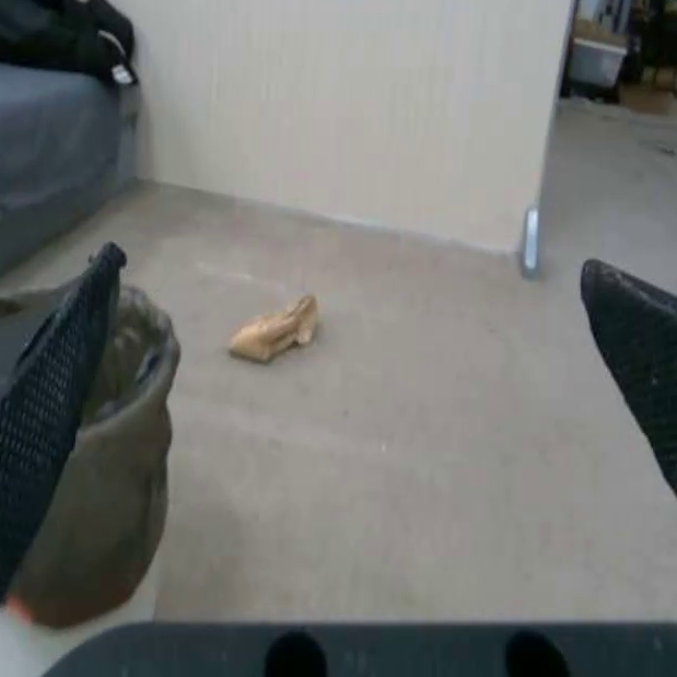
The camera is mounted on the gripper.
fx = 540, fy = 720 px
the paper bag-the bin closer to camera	bin
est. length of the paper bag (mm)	194
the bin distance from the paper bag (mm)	584
